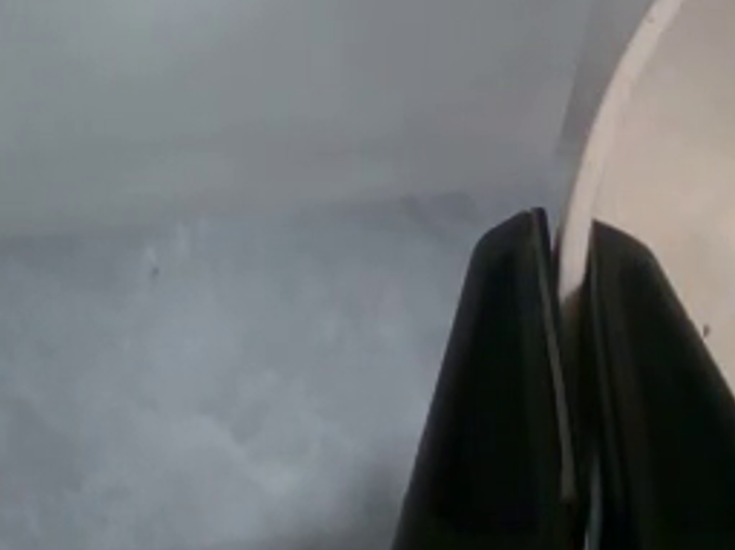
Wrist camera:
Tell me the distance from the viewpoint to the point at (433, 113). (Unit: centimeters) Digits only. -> 43.3
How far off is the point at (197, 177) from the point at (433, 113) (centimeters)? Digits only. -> 15.2
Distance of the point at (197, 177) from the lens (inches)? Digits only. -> 20.6
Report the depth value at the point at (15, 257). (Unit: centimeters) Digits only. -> 72.3
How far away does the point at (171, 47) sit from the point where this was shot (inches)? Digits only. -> 13.6
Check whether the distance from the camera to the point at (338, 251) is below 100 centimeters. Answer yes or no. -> Yes
